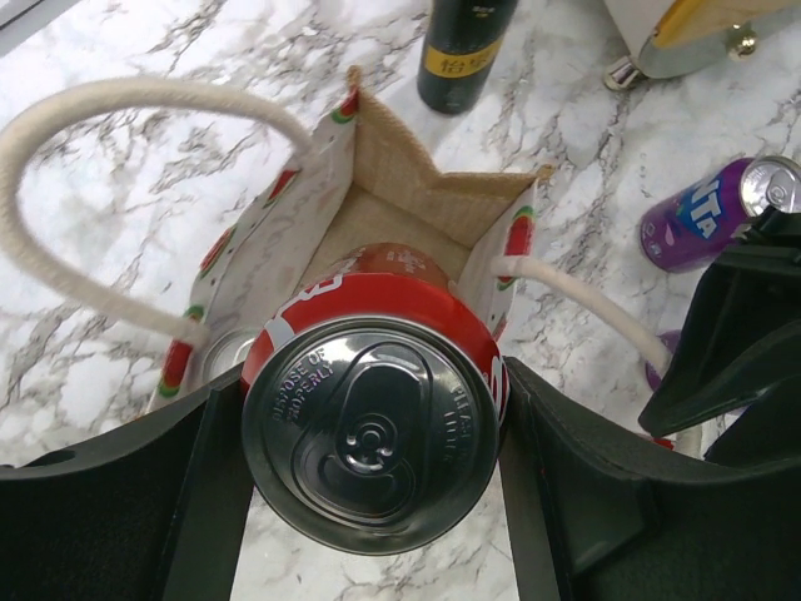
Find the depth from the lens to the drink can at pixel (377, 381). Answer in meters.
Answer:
0.104
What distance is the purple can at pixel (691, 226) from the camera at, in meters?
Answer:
0.359
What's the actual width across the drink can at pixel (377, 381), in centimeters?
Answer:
6.4
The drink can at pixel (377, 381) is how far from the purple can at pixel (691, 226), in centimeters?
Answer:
34.3
